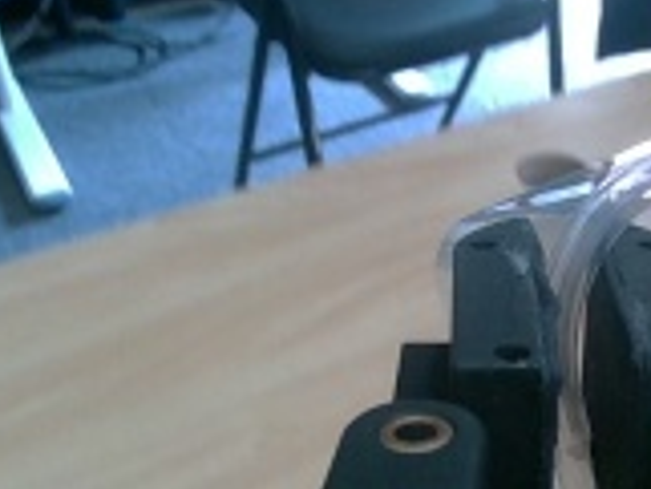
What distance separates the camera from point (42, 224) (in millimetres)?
1621

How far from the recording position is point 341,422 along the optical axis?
405mm

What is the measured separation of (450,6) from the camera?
1189 mm

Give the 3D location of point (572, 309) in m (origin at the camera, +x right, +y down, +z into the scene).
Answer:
(0.027, 0.007, 0.094)

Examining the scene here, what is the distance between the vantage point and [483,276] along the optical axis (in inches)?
3.76

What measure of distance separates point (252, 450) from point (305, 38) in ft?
2.700

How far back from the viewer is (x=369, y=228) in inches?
20.56

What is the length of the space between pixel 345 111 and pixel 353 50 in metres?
0.699

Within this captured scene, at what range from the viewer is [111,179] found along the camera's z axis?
1716 mm

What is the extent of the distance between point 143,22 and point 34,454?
1.938 m

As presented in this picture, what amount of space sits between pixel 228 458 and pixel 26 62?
6.190 ft

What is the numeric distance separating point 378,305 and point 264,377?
7.4cm

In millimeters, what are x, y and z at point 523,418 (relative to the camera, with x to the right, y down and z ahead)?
(18, 16, 79)

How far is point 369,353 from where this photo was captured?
1.438 ft

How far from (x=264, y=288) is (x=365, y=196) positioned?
0.332 feet

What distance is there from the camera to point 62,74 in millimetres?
2068

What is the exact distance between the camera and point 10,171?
176.2 centimetres

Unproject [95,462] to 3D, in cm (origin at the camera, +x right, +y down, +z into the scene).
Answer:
(-9.7, 9.5, 39.9)
